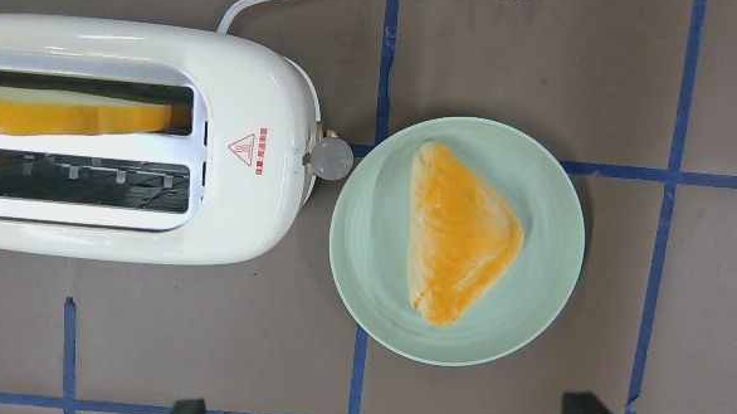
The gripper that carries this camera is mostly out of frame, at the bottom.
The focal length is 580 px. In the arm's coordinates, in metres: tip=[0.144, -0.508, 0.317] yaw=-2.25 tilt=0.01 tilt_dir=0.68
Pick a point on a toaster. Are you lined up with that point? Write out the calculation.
Toaster: pixel (122, 237)
Where the gripper would land: (358, 234)
Error right in the picture ≈ -0.133 m
Error up in the picture ≈ 0.024 m
Picture right, in the arm's axes = (cos(yaw), sin(yaw)) = (cos(-2.25), sin(-2.25)) = (-0.628, -0.778)
Picture up, in the arm's axes = (-sin(yaw), cos(yaw)) = (0.778, -0.628)
Move = error right * picture right + error up * picture up = -0.133 * (-0.628, -0.778) + 0.024 * (0.778, -0.628) = (0.102, 0.088) m
Goal = tip + move = (0.144, -0.508) + (0.102, 0.088) = (0.246, -0.420) m
Length of the move = sqrt(0.102^2 + 0.088^2) = 0.135 m
Lined up (within 0.02 m)? 0.135 >= 0.02, so no
